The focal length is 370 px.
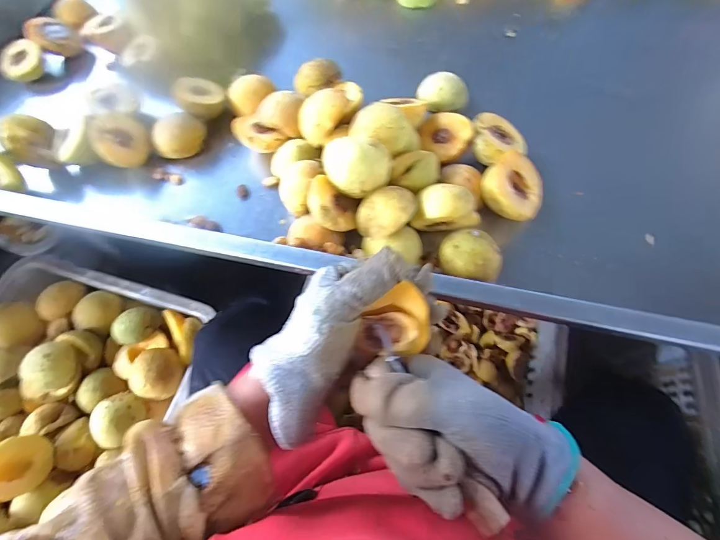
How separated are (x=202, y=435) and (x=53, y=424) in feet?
1.349

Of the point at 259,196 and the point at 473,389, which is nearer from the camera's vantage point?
the point at 473,389

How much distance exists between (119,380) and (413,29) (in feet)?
2.278

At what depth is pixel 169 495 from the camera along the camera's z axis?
210mm

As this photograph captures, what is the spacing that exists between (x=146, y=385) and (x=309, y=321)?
35.4 centimetres

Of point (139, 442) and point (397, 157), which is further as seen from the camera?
point (397, 157)

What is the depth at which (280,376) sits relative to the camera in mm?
233

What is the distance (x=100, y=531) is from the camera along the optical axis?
0.195 meters

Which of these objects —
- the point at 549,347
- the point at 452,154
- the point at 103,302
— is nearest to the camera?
the point at 452,154

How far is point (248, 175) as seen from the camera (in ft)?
1.570

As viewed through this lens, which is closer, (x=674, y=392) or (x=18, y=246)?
(x=674, y=392)

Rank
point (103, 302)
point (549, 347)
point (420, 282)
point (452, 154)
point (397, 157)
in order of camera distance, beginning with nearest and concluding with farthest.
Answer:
point (420, 282) < point (397, 157) < point (452, 154) < point (549, 347) < point (103, 302)

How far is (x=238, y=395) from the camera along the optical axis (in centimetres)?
24.7

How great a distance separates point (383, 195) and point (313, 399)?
215mm

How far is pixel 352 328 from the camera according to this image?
24.4cm

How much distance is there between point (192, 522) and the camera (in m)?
0.211

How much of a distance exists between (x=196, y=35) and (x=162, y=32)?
1.89 inches

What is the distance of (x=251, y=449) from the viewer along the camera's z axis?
232 millimetres

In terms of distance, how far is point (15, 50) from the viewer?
55.7 centimetres

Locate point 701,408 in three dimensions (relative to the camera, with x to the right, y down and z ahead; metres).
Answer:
(0.434, 0.176, 0.470)

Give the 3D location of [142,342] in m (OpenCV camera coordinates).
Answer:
(-0.319, 0.107, 0.543)

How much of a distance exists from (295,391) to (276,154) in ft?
1.057

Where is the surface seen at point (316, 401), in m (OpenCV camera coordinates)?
(-0.028, 0.086, 0.241)
